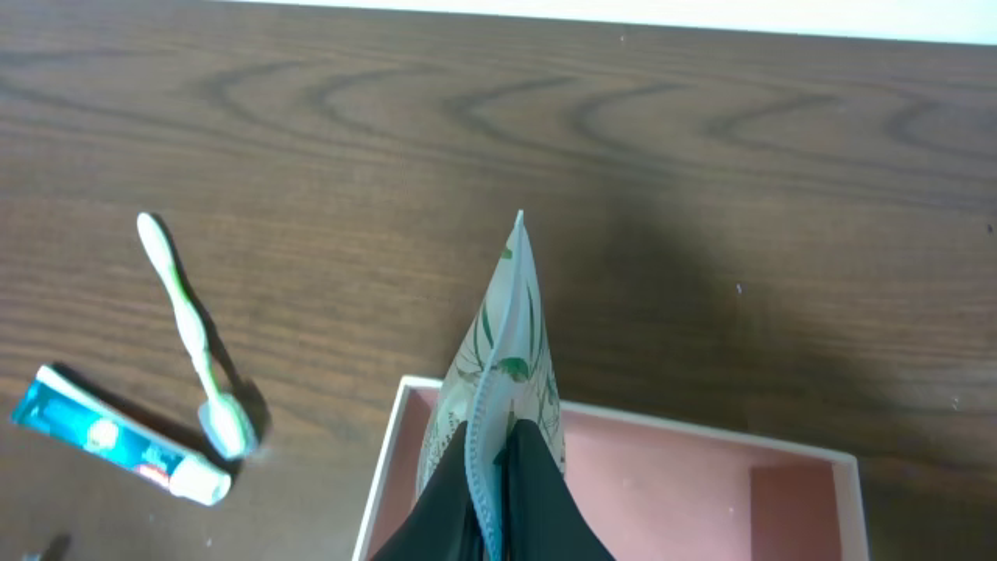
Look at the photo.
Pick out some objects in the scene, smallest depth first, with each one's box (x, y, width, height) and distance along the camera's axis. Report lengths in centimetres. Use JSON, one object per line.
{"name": "green white brush", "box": [137, 212, 122, 248], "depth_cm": 27.8}
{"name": "pink box", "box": [352, 376, 516, 185], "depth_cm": 28.1}
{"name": "blue toothpaste tube", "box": [11, 365, 220, 141], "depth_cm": 29.3}

